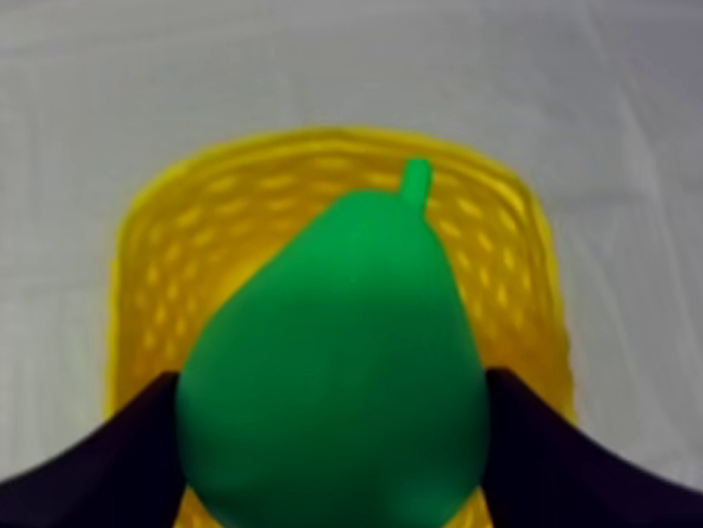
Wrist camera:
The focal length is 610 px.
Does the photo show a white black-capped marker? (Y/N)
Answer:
N
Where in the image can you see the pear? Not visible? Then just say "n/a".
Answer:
x=338, y=376
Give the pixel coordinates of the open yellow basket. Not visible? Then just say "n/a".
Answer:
x=146, y=273
